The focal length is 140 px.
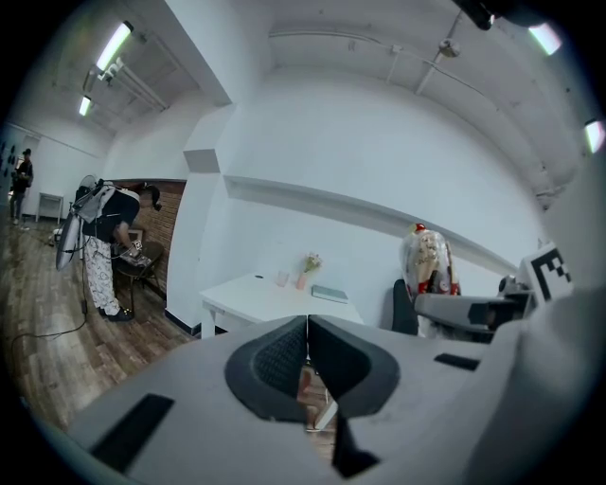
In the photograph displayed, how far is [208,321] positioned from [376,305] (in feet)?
3.815

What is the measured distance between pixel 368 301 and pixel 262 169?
1344mm

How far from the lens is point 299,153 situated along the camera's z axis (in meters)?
0.987

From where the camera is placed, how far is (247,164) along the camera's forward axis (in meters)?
1.030

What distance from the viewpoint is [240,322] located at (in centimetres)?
54.0

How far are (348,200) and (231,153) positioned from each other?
42.03 inches

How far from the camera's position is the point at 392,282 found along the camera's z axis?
1.027 m

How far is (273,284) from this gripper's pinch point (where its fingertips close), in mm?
909

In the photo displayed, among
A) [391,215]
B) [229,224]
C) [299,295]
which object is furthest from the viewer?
[229,224]

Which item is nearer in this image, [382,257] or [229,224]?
[382,257]

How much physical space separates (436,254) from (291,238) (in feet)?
3.352

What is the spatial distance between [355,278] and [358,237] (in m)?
0.328

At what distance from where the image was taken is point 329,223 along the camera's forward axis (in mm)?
1100

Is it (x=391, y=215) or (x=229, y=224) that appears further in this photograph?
(x=229, y=224)

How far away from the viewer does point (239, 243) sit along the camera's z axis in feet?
3.871

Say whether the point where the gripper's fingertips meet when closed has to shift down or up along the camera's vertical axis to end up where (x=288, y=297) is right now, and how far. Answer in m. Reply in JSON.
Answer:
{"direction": "down", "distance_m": 0.274}

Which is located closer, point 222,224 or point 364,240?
point 364,240

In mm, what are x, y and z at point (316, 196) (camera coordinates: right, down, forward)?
(108, -369, 1115)

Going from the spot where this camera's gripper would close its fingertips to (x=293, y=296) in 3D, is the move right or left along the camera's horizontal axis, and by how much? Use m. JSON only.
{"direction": "left", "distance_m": 0.070}

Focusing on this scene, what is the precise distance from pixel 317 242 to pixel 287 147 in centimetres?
79.2

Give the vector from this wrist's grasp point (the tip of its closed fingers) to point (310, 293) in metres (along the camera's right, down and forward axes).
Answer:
(0.040, 0.307, 0.865)

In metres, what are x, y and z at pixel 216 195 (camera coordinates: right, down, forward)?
(-0.725, -0.390, 1.054)

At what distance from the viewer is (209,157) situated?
3.066ft

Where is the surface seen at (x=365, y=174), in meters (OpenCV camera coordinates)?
(0.455, -0.490, 0.931)

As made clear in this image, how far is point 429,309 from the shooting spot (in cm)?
11.9

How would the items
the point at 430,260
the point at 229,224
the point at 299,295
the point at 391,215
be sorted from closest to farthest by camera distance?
the point at 430,260 < the point at 299,295 < the point at 391,215 < the point at 229,224

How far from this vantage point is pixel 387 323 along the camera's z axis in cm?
101.3
